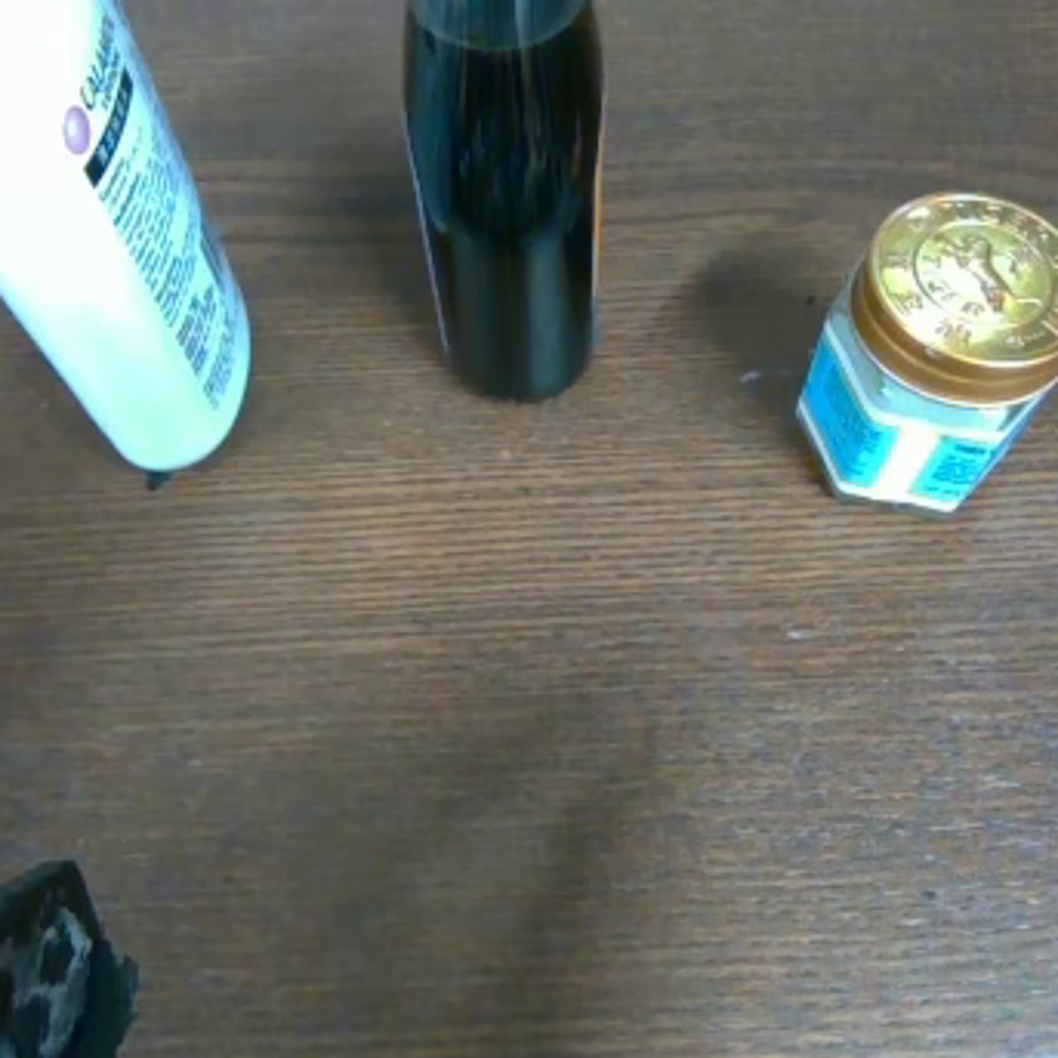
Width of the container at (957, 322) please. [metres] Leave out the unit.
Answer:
0.039
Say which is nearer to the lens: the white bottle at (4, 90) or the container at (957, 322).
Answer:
white bottle
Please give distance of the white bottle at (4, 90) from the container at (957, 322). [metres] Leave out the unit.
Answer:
0.142
